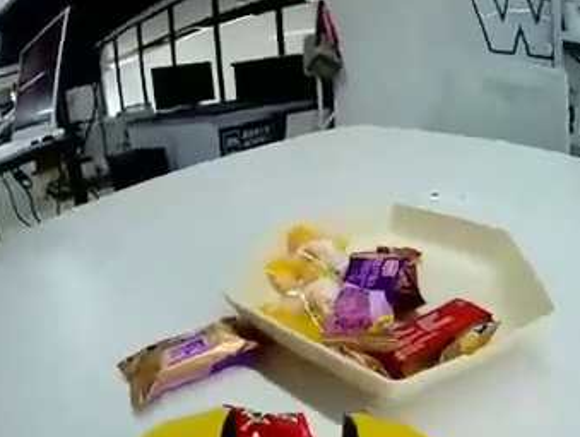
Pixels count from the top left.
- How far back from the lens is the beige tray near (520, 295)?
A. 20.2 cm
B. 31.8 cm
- A. 20.2 cm
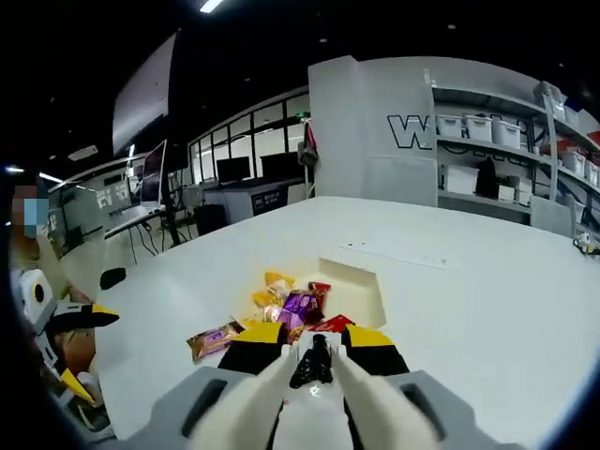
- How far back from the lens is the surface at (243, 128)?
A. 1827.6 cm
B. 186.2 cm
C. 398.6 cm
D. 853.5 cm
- C. 398.6 cm
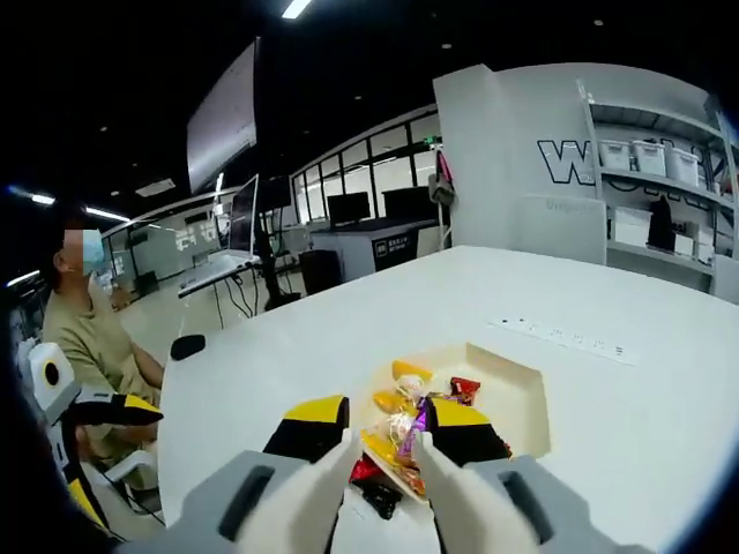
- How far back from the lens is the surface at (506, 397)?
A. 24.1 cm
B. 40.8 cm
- A. 24.1 cm
